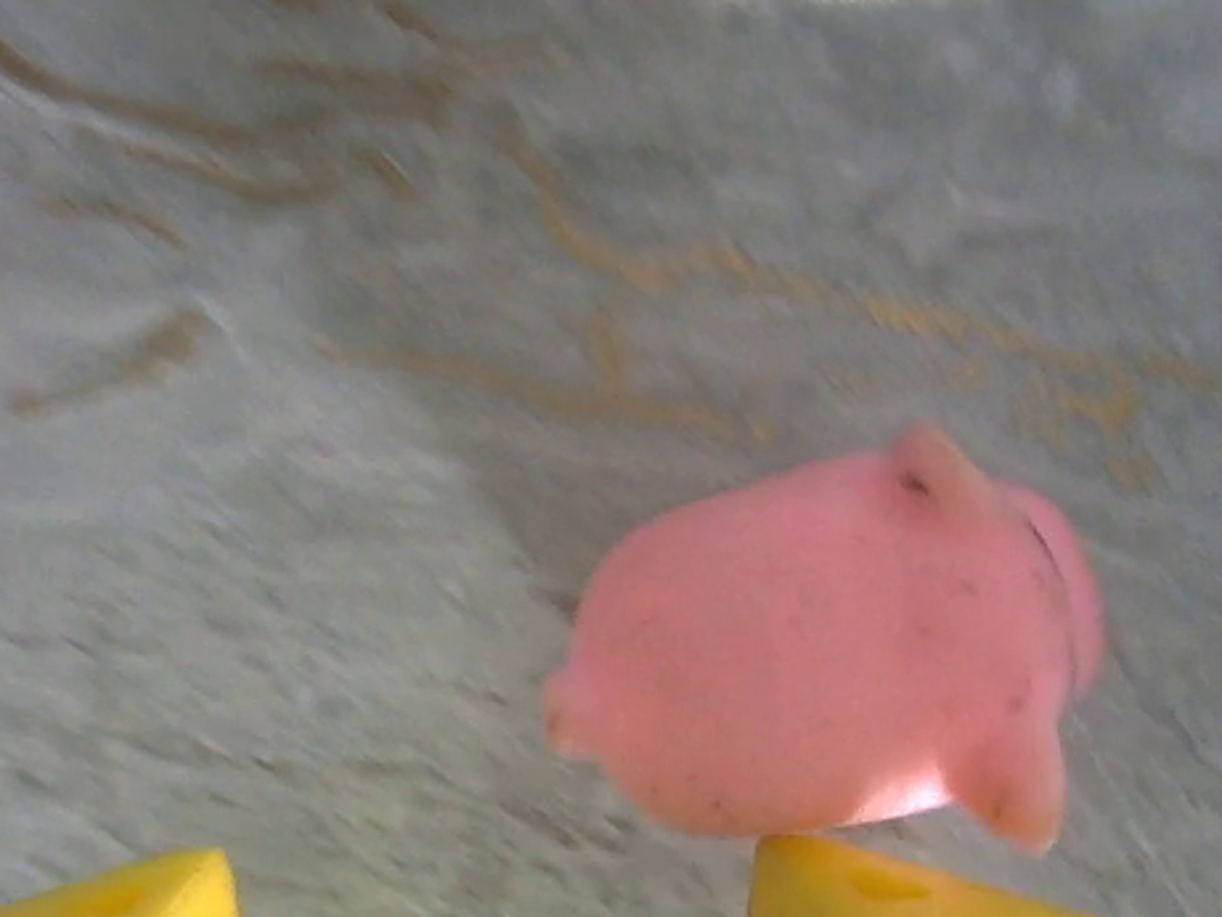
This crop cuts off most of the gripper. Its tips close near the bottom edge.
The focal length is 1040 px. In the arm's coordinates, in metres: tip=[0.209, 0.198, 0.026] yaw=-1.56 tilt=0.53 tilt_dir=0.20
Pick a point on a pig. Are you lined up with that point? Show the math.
Pig: at (825, 647)
Spot straight below the gripper: (508, 854)
Offset right in the image ~ 0.028 m
Offset up in the image ~ 0.023 m
Image right, in the arm's axes = (cos(yaw), sin(yaw)) = (cos(-1.56), sin(-1.56)) = (0.011, -1.000)
Image up, in the arm's axes = (-sin(yaw), cos(yaw)) = (1.000, 0.011)
Move = offset right * image right + offset up * image up = 0.028 * (0.011, -1.000) + 0.023 * (1.000, 0.011) = (0.023, -0.028) m
Goal = tip + move = (0.209, 0.198) + (0.023, -0.028) = (0.232, 0.170) m
Length of the move = sqrt(0.023**2 + (-0.028)**2) = 0.036 m
Lined up (within 0.02 m)? 0.036 >= 0.02, so no
